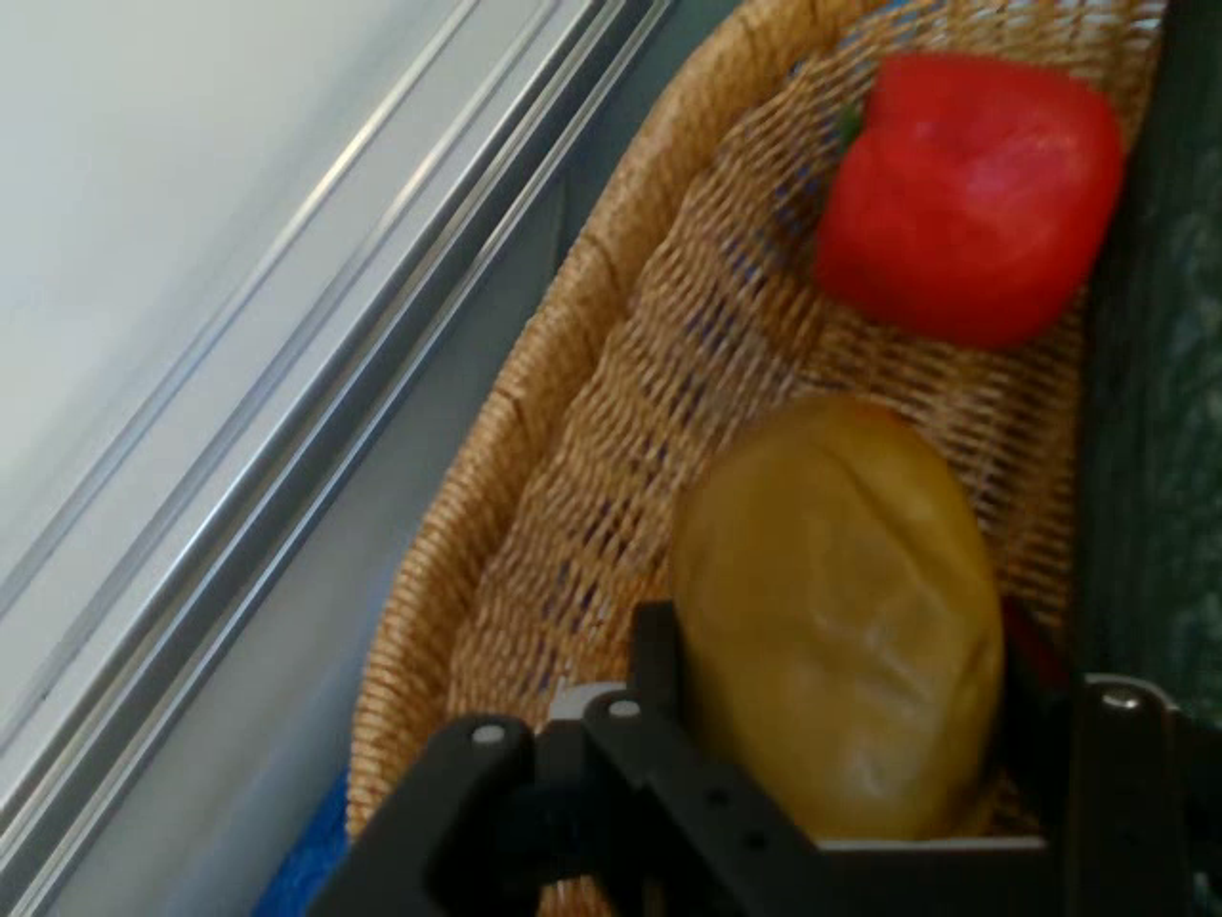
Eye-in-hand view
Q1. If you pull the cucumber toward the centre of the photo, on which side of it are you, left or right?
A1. Left.

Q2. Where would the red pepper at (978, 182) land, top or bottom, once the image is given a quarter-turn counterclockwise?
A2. Top.

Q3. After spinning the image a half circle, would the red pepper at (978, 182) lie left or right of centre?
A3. Left.

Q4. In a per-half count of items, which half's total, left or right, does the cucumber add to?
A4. Right.

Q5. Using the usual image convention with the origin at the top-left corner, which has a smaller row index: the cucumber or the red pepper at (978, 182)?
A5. The red pepper.

